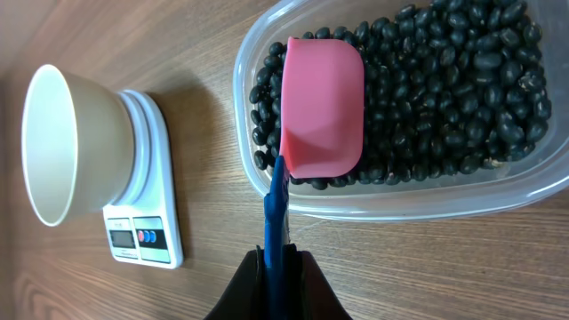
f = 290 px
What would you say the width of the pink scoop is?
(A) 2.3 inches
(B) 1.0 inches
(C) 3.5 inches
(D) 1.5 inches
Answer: (D)
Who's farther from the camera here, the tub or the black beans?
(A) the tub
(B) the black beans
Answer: (B)
